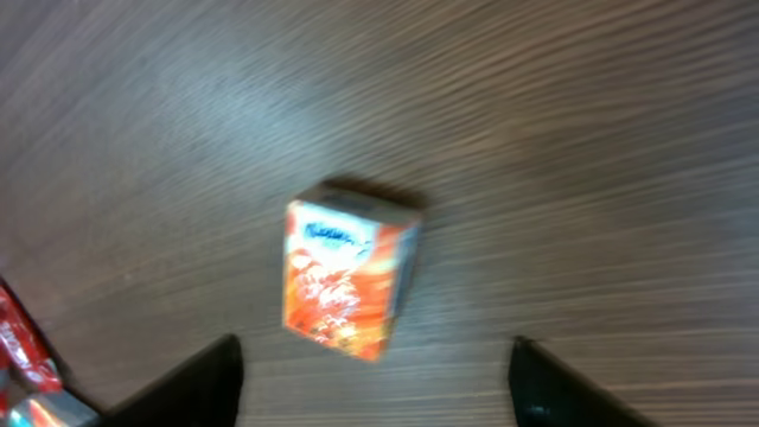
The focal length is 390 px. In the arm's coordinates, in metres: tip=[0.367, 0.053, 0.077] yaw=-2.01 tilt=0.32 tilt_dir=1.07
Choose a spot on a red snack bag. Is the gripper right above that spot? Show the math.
Red snack bag: at (25, 348)
Going straight down, the gripper lands at: (439, 216)
Error right in the image ≈ -0.364 m
Error up in the image ≈ -0.183 m
Image right, in the arm's axes = (cos(yaw), sin(yaw)) = (cos(-2.01), sin(-2.01)) = (-0.425, -0.905)
Image up, in the arm's axes = (-sin(yaw), cos(yaw)) = (0.905, -0.425)
Move = error right * image right + error up * image up = -0.364 * (-0.425, -0.905) + (-0.183) * (0.905, -0.425) = (-0.011, 0.407) m
Target = tip + move = (0.367, 0.053) + (-0.011, 0.407) = (0.356, 0.460) m
Length of the move = sqrt((-0.011)^2 + 0.407^2) = 0.407 m
Lined up (within 0.02 m)? 0.407 >= 0.02, so no
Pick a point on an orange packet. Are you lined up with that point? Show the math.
Orange packet: at (351, 233)
Going straight down, the gripper lands at: (439, 216)
Error right in the image ≈ -0.031 m
Error up in the image ≈ -0.001 m
Image right, in the arm's axes = (cos(yaw), sin(yaw)) = (cos(-2.01), sin(-2.01)) = (-0.425, -0.905)
Image up, in the arm's axes = (-sin(yaw), cos(yaw)) = (0.905, -0.425)
Move = error right * image right + error up * image up = -0.031 * (-0.425, -0.905) + (-0.001) * (0.905, -0.425) = (0.012, 0.028) m
Target = tip + move = (0.367, 0.053) + (0.012, 0.028) = (0.379, 0.081) m
Length of the move = sqrt(0.012^2 + 0.028^2) = 0.030 m
Lined up (within 0.02 m)? 0.030 >= 0.02, so no
